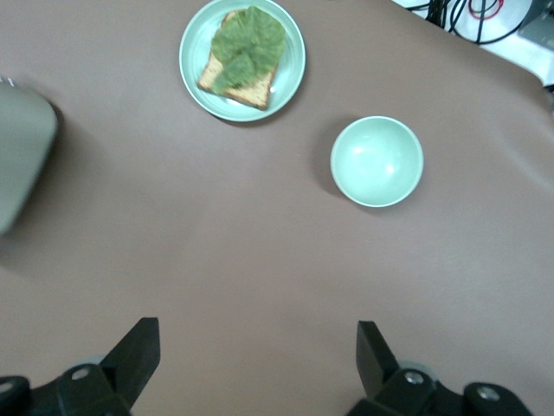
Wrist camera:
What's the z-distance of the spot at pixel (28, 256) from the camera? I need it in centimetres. Approx. 56.9 cm
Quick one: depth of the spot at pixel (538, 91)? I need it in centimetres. Approx. 54.0 cm
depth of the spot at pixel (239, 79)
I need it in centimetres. Approx. 51.2 cm
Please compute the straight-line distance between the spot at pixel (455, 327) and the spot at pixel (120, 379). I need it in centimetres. Approx. 58.1 cm
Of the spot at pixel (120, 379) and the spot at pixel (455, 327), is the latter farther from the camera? Yes
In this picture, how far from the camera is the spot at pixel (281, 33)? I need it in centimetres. Approx. 51.9 cm
